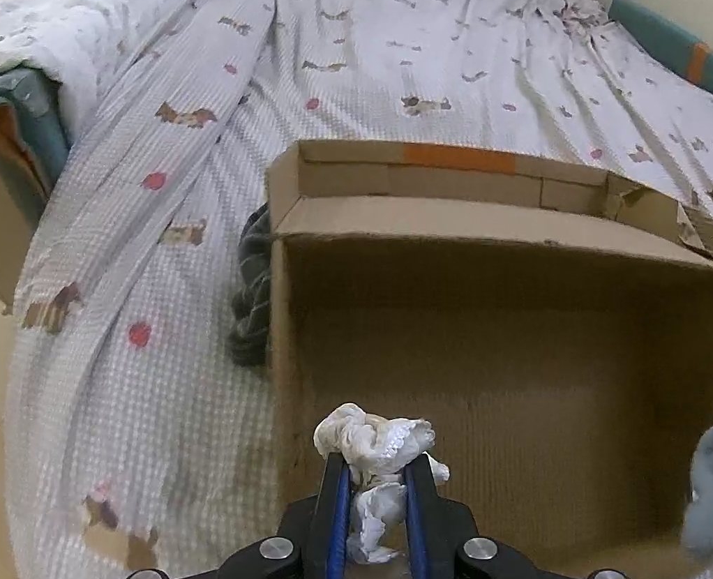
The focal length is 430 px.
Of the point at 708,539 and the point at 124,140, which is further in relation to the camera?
the point at 124,140

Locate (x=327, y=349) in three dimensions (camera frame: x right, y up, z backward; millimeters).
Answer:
(-18, -38, -270)

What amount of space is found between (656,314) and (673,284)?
0.215 feet

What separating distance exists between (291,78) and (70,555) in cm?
68.3

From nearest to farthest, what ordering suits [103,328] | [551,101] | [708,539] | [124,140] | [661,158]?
[708,539] → [103,328] → [124,140] → [661,158] → [551,101]

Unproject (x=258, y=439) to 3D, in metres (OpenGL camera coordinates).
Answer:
(-0.066, -0.097, -0.266)

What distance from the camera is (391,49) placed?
0.713 meters

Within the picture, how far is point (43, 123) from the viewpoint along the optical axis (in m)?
0.344

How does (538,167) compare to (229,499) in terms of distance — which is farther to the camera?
(538,167)

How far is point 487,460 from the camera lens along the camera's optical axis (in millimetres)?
253

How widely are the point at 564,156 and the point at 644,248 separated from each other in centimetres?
38.6

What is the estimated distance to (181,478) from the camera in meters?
0.252

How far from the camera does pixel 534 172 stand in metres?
0.358

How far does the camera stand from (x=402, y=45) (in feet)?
2.442

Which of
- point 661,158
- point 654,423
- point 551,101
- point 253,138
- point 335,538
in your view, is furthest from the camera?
point 551,101

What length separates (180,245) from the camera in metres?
0.381

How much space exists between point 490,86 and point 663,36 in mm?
900

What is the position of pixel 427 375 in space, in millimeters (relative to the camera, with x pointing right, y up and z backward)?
(46, -55, -269)

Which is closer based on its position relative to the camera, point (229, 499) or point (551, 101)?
point (229, 499)

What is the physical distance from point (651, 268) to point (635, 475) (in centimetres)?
16.4

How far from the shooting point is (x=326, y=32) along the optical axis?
76.1cm

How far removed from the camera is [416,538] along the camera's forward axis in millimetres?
76

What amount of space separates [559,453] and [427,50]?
763mm
